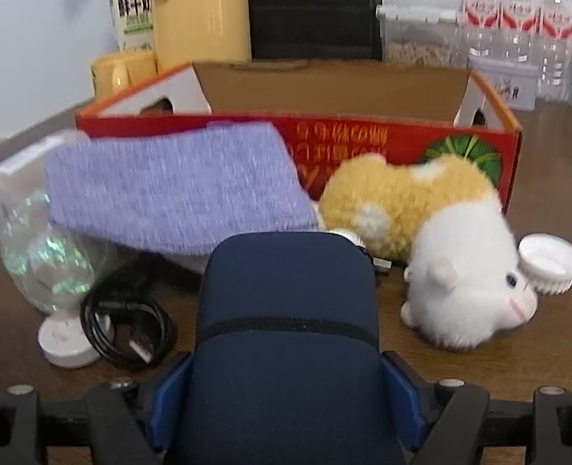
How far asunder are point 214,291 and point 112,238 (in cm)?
8.5

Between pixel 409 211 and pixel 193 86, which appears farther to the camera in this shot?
pixel 193 86

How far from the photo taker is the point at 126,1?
0.65 metres

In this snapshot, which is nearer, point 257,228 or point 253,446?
point 253,446

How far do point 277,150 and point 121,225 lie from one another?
0.11 m

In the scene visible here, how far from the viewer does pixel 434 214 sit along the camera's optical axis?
22.7 centimetres

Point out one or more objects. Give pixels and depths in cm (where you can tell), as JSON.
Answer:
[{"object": "purple cloth", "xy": [174, 188], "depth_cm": 24.9}, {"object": "open red cardboard box", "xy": [299, 138], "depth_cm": 29.8}, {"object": "black cable", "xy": [127, 325]}, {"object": "navy blue case", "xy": [286, 331], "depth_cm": 12.0}]

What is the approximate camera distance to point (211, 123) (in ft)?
0.99

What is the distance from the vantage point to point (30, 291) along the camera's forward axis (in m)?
0.20

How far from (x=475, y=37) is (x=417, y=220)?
1.776 feet

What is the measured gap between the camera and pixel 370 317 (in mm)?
127

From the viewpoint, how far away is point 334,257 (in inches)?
5.51

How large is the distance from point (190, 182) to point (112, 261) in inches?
2.43

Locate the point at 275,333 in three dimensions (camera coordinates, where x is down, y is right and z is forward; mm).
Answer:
(26, -3, 119)

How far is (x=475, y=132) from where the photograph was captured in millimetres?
267

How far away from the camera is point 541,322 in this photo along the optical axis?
214mm

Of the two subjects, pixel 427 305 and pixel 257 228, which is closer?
pixel 427 305

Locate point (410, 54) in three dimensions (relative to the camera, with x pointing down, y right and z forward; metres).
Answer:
(-0.254, 0.176, 0.607)
